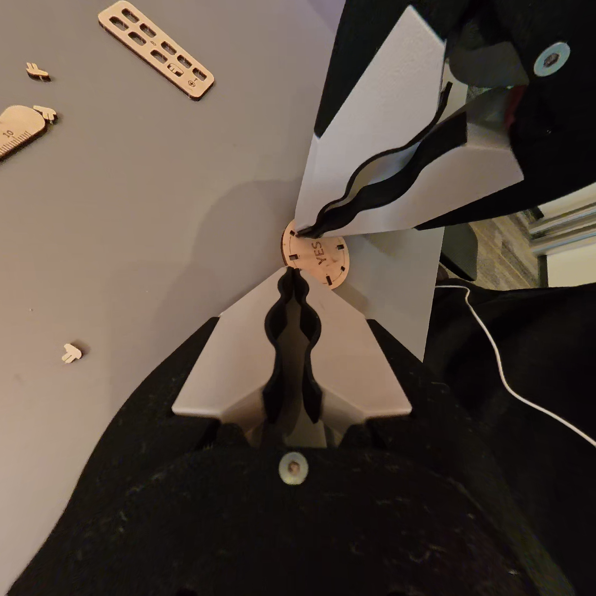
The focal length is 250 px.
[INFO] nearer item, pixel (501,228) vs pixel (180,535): Pixel (180,535)
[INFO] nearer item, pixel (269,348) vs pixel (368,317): Pixel (269,348)
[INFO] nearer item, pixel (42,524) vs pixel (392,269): Pixel (42,524)
